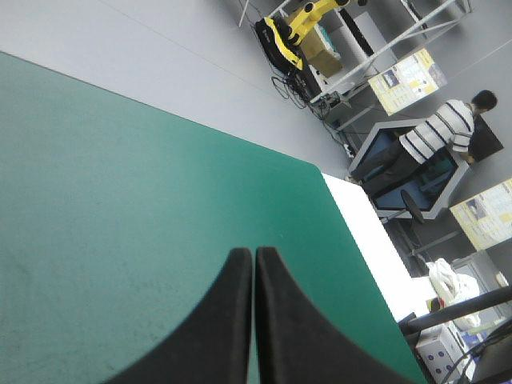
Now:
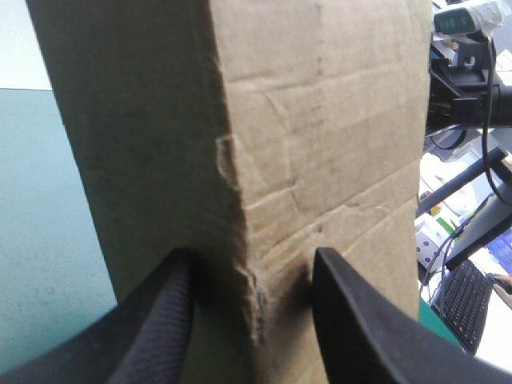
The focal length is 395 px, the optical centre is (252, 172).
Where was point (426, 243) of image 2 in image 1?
[441, 354]
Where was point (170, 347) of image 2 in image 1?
on the gripper
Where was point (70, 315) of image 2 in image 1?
hidden
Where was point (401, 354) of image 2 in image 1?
on the gripper
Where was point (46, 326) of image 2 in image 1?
hidden
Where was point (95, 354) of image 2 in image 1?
on the gripper
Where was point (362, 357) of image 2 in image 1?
on the gripper
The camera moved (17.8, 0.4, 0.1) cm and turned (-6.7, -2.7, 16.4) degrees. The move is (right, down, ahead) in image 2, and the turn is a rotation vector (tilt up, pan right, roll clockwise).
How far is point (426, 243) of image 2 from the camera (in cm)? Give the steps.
Same point in image 1: (441, 354)
Lens distortion: small
Corrected for the turn = (441, 354) rotated by (6.7, 2.7, -16.4) degrees = (494, 244)
Disparity in x = 494 − 426 = 68 px
Pixels from centre = 494 − 252 = 242 px
Depth = (focal length × move right − pixels from centre × move ahead) ÷ disparity = (395 × 17.8 − 242 × 0.1) ÷ 68 = (7031 − 24.2) ÷ 68 = 7006.8 ÷ 68 = 103.0 cm
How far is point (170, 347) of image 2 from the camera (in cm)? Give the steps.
Same point in image 1: it moves with the camera, so can't triangulate
Estimated depth ≈ 9.0 cm
